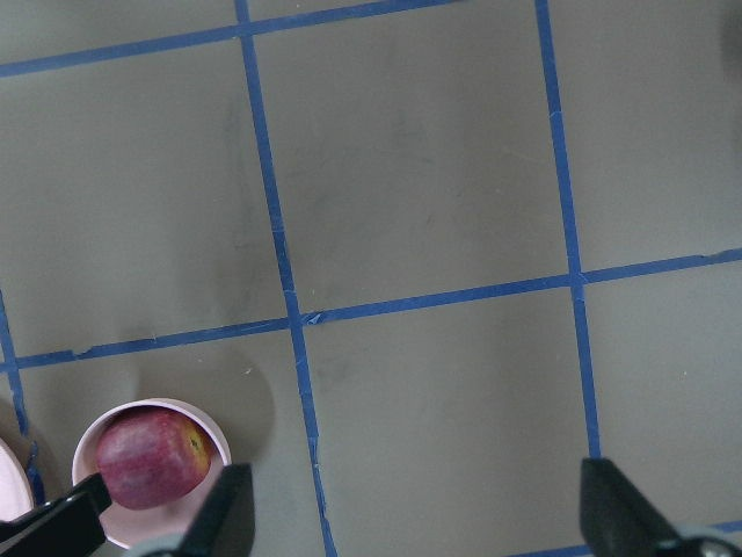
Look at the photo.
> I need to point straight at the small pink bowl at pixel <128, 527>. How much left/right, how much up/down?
Translate 20.8 centimetres to the left and 16.4 centimetres down.
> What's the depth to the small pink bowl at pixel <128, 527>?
It's roughly 42.4 centimetres from the lens.
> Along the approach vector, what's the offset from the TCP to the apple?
Approximately 22.3 centimetres.
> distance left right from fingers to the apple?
It's 17.5 centimetres to the left.
